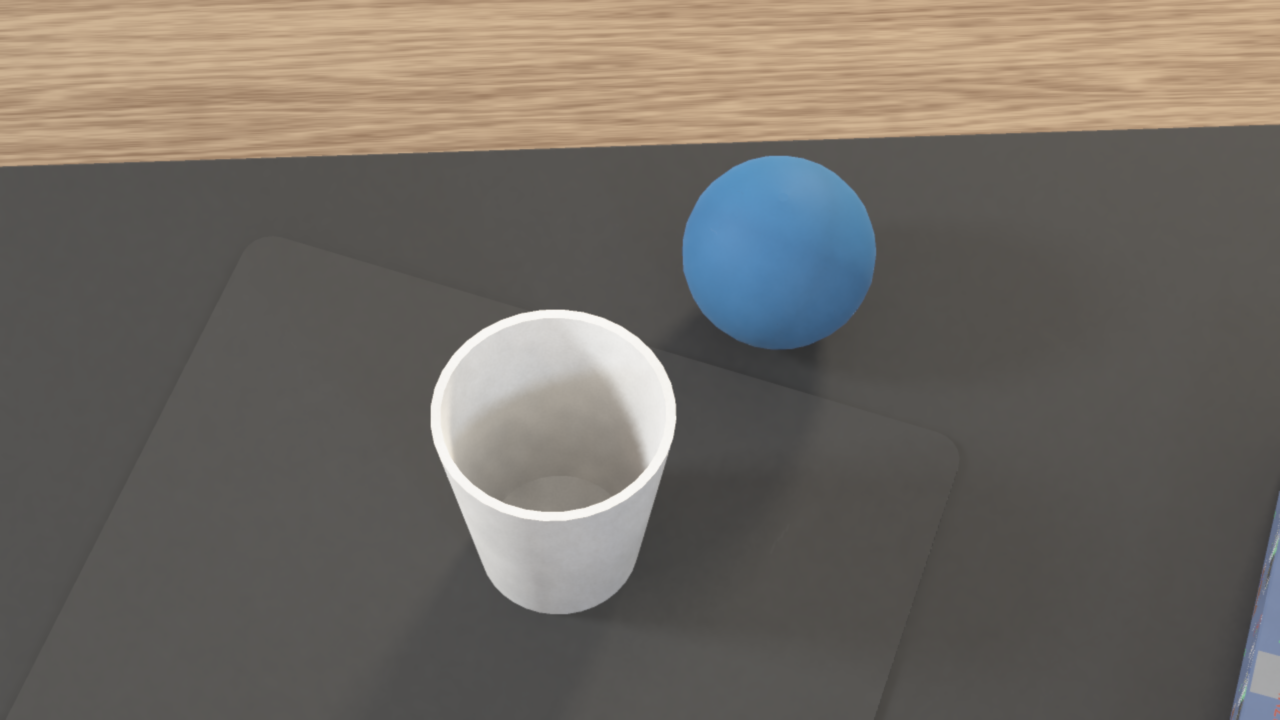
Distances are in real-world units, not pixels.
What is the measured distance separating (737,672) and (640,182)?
200 millimetres

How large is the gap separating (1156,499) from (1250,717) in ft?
0.347

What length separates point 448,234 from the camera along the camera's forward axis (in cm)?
103.4

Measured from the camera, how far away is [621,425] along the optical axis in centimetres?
93.9

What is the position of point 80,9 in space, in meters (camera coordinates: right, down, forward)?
(-0.416, -0.261, 2.134)

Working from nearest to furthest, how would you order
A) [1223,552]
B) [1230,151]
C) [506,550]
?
[506,550] → [1223,552] → [1230,151]

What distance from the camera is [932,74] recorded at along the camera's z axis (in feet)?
6.903

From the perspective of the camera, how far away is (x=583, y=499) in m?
0.970

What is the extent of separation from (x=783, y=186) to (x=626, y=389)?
3.73 inches

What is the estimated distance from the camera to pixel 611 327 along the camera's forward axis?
2.983 feet

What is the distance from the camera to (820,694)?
0.936 m

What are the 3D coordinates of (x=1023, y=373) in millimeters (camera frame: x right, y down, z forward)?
(134, 5, 1003)

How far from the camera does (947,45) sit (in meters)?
2.118

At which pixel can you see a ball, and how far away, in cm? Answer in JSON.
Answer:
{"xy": [779, 252], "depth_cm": 95.6}

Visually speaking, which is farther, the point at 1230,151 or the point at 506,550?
the point at 1230,151

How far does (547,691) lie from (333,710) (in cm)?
7.0

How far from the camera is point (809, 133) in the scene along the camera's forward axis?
81.72 inches

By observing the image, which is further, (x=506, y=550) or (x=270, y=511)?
(x=270, y=511)
